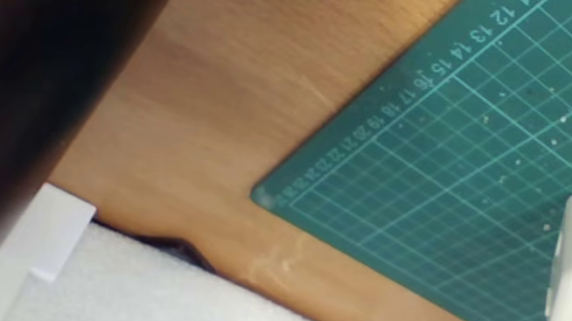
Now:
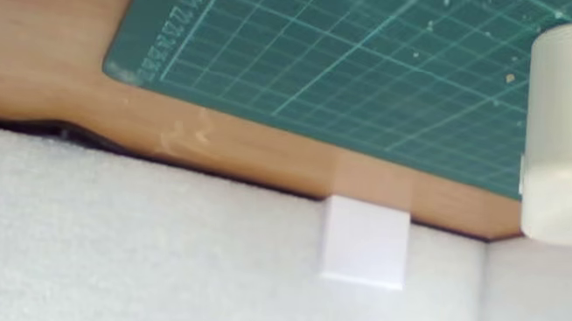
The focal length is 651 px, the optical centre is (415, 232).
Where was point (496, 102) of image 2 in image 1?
[531, 248]
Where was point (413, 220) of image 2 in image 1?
out of view
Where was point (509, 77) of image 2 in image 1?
[546, 226]
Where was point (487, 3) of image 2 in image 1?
[543, 167]
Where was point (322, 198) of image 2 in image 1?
out of view
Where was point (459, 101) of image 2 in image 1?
[504, 244]
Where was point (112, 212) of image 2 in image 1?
[197, 317]
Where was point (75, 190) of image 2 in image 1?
[174, 294]
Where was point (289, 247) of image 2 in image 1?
out of view
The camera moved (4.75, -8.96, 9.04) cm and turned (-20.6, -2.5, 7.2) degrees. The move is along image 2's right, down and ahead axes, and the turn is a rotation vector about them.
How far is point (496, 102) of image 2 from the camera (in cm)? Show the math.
Match in image 1: (531, 248)
Lens distortion: small
Without the rotation = (531, 248) rotated by (20.6, 2.5, -7.2) degrees = (555, -13)
Disparity in y = -13 − 102 = -115 px
Pixels from centre = -13 − 232 = -245 px
Depth = (focal length × move down − pixels from centre × move ahead) / disparity = (651 × (-8.96) − (-245) × 9.04) / (-115) = (-5832.96 − (-2214.8)) / (-115) = -3618.16 / (-115) = 31.5 cm
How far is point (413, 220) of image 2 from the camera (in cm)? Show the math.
Match in image 1: out of view, so can't triangulate
Depth by eye ≈ 57.4 cm
